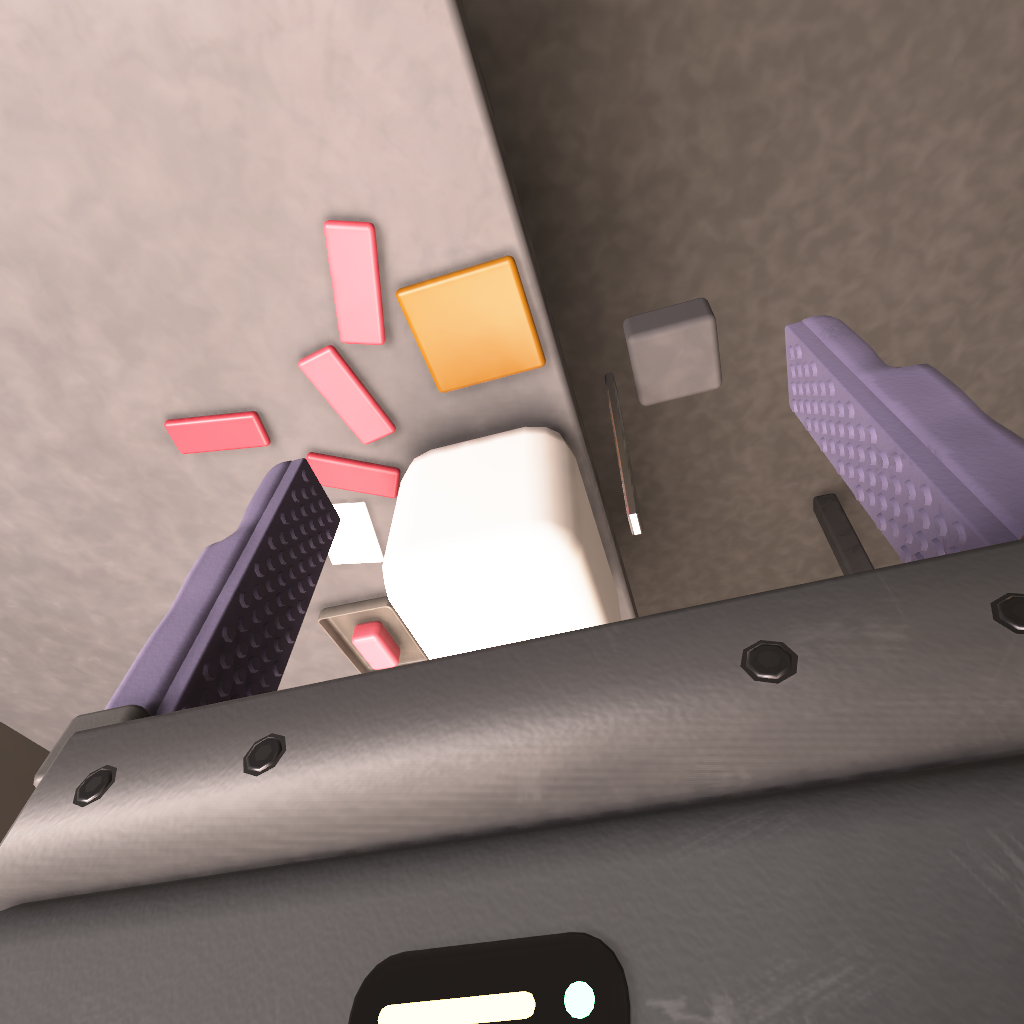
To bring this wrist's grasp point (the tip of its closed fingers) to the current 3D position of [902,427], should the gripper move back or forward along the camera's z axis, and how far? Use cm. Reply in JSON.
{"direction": "back", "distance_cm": 5.3}

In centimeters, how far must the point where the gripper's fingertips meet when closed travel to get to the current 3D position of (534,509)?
50.0

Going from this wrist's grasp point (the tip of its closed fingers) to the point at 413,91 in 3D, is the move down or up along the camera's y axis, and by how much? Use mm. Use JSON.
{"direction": "up", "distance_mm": 343}

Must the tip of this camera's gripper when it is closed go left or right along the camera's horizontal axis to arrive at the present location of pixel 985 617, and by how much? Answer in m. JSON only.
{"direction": "right", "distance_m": 0.033}

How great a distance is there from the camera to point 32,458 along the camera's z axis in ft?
2.772

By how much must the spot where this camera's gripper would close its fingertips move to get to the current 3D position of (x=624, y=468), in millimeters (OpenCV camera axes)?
(92, -19, 416)

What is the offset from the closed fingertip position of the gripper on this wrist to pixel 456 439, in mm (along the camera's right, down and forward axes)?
(-76, -72, 660)

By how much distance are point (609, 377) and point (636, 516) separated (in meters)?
0.209

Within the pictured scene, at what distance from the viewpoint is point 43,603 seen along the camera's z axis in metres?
1.052

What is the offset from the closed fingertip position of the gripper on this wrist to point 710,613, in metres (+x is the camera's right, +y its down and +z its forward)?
(0.013, 0.029, -0.088)

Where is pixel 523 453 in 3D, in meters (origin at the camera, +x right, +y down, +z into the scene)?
(0.013, -0.065, 0.718)

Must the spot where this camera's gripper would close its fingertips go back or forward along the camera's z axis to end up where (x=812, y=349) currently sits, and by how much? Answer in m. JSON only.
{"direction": "back", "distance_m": 0.027}

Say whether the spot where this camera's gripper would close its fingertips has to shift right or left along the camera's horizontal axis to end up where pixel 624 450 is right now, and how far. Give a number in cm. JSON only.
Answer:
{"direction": "right", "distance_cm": 9.5}

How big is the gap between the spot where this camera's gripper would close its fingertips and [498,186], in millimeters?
541

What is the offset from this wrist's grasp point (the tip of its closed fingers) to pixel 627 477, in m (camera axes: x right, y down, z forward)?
(0.093, -0.011, 0.407)

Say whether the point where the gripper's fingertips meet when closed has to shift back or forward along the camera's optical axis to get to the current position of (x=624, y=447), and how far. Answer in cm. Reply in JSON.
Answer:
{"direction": "forward", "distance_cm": 43.7}

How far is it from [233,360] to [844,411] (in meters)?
0.750

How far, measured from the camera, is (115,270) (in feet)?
2.203

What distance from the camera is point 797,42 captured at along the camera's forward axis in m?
1.115
